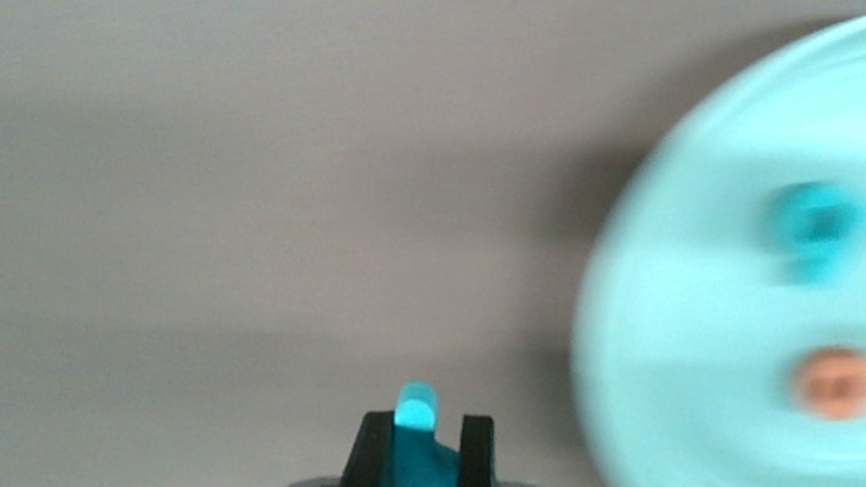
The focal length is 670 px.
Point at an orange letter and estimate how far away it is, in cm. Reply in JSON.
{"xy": [833, 385], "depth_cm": 22.1}
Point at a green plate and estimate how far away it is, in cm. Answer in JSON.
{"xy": [697, 486], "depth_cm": 23.0}
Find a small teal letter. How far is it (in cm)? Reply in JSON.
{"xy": [420, 437], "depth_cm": 14.7}
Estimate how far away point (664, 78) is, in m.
0.204
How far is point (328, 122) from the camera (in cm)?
21.1
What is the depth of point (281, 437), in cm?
24.3
